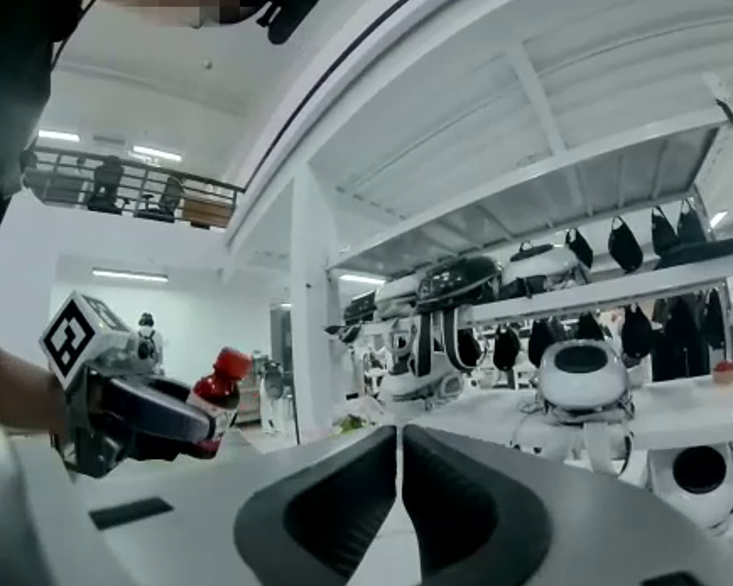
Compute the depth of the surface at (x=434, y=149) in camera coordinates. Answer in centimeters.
Its depth is about 193.1cm.
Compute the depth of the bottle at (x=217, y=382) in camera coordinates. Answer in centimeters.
Its depth is about 21.0cm.
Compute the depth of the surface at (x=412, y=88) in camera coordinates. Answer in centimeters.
Its depth is about 116.2cm.
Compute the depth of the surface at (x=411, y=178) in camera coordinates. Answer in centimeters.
Its depth is about 234.1cm.
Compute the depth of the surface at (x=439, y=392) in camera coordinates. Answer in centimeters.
Its depth is about 113.4cm.
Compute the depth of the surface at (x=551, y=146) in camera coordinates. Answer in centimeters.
Its depth is about 147.8cm.
